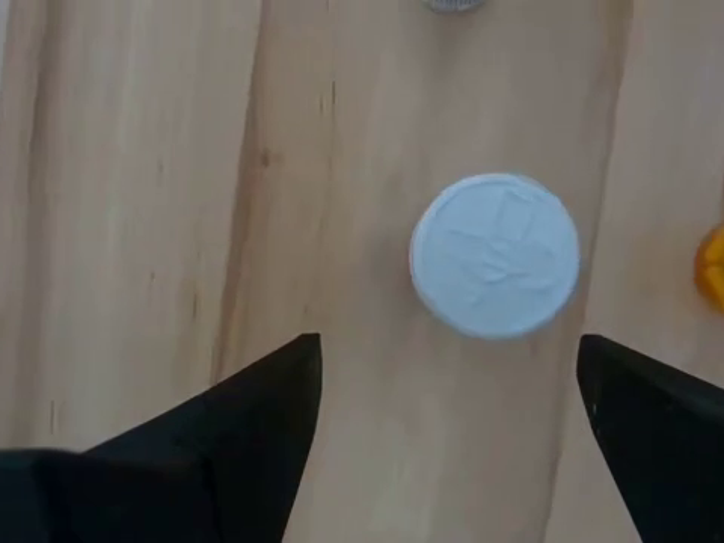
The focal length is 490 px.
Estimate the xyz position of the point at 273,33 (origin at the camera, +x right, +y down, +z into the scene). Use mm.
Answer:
(-33, -91, 191)

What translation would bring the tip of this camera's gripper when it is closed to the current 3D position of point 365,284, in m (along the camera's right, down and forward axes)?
(-0.020, -0.015, 0.084)

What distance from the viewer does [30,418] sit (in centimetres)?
20.1

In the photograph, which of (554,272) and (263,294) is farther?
(263,294)

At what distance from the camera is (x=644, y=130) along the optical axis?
0.18 m

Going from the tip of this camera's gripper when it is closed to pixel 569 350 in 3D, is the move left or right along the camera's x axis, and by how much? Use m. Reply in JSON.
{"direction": "right", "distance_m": 0.061}

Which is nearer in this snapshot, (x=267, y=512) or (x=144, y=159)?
(x=267, y=512)

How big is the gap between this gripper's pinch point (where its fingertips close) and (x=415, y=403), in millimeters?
90

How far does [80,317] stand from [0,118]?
0.08m

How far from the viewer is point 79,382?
0.20 meters

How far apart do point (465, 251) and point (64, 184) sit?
164 mm

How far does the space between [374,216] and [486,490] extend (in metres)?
0.12

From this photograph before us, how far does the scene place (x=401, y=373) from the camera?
0.19m

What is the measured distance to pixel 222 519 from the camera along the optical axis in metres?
0.06

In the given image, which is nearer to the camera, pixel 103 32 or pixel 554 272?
pixel 554 272

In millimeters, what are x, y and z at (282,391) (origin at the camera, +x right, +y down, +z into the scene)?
(-13, 20, 82)

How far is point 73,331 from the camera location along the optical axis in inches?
7.83

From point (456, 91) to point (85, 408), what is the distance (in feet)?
0.62

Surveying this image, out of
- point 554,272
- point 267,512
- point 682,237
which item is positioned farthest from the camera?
point 682,237

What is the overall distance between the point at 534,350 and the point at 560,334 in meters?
0.01

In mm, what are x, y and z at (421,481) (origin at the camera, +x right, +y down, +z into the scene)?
(24, 84, 192)

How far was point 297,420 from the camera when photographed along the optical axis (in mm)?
90

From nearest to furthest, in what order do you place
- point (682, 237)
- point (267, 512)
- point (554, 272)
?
1. point (267, 512)
2. point (554, 272)
3. point (682, 237)

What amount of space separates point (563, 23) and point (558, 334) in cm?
12.2

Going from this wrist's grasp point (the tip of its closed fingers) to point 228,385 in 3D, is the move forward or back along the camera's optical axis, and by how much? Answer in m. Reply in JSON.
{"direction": "back", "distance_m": 0.028}

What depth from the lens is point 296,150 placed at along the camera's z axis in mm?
192

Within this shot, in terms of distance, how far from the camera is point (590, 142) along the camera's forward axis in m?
0.18
